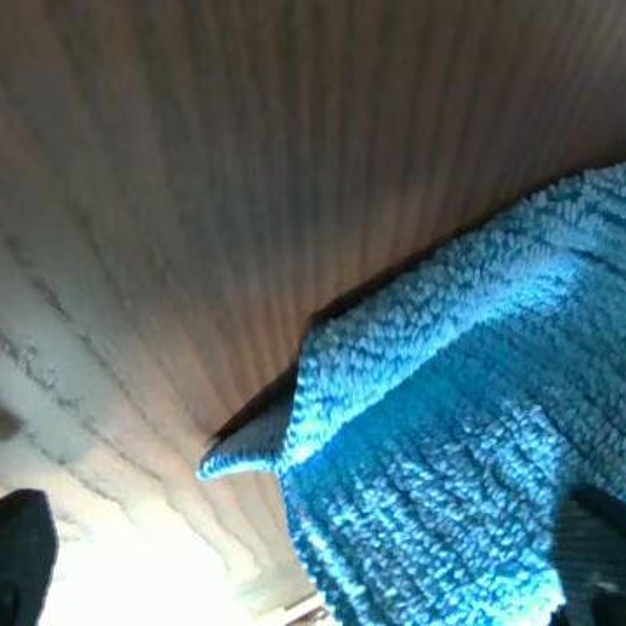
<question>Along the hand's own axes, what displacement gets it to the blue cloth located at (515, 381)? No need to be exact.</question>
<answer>0.04 m right / 0.02 m up / 0.01 m forward</answer>
